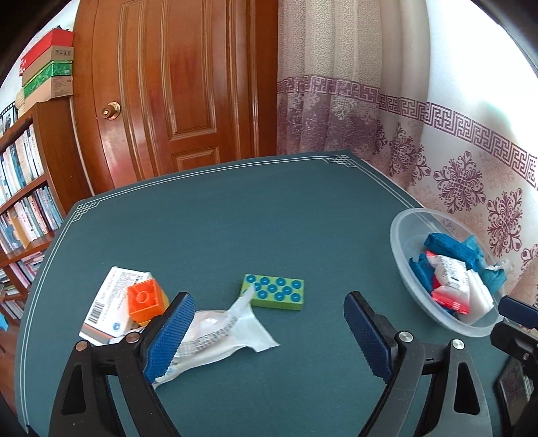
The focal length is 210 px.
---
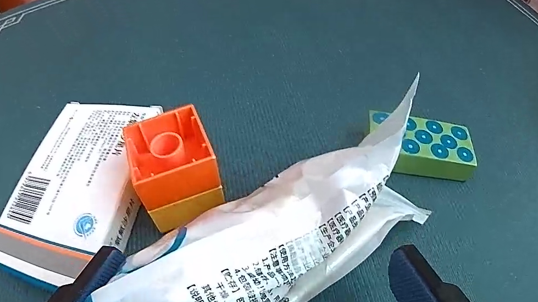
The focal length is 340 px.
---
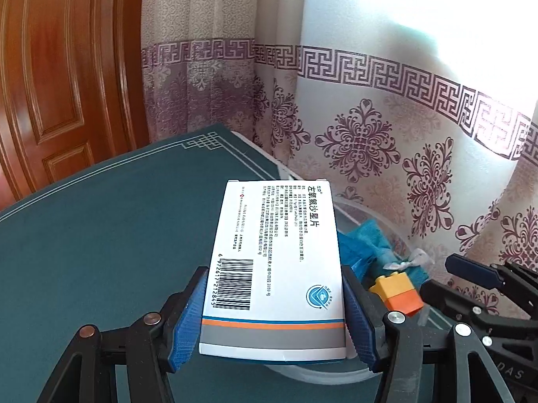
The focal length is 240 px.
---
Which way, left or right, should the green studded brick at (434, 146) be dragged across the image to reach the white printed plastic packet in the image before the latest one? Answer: Left
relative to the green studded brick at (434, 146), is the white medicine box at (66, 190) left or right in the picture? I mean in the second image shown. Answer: Left
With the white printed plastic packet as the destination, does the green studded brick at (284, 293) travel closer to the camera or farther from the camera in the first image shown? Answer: Closer
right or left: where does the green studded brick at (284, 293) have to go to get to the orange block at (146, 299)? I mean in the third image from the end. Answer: Left
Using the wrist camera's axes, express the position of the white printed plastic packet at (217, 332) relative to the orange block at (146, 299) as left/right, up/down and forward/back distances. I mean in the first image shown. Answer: Right by 0.072 meters; down by 0.012 meters; back by 0.022 meters
